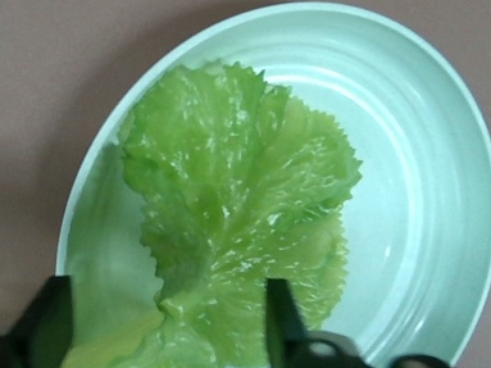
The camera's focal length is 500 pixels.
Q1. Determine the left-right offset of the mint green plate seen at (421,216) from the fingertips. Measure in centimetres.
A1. 11.6 cm to the right.

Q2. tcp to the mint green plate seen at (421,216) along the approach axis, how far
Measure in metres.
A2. 0.072 m.

